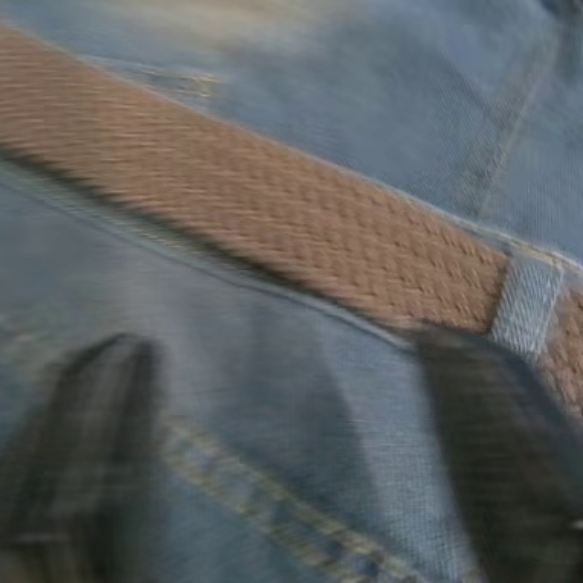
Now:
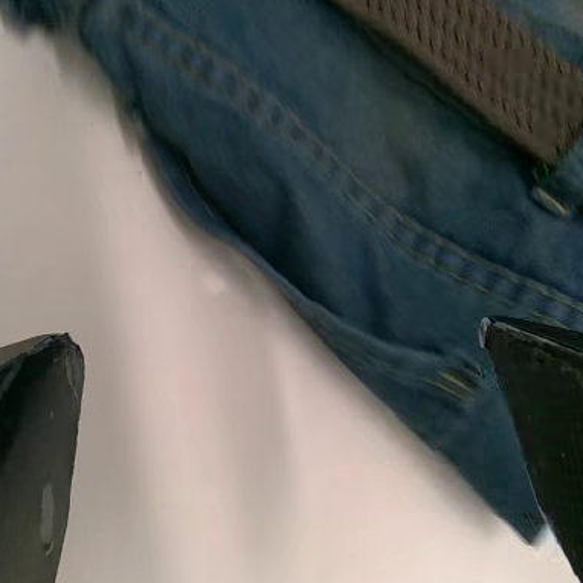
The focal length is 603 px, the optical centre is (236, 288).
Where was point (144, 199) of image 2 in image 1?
hidden
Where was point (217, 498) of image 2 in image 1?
out of view
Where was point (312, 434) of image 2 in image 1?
out of view
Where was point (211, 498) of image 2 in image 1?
out of view
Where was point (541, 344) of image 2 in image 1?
on the gripper
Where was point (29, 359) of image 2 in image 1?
on the gripper
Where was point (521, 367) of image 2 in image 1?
on the gripper
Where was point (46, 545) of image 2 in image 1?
on the gripper
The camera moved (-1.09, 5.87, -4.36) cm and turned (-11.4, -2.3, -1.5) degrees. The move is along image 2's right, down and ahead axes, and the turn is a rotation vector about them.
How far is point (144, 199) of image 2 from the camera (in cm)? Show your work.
Match in image 1: hidden, so can't triangulate
Estimated depth ≈ 21.2 cm
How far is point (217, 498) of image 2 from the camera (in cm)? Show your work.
Match in image 1: out of view, so can't triangulate
Estimated depth ≈ 20.9 cm
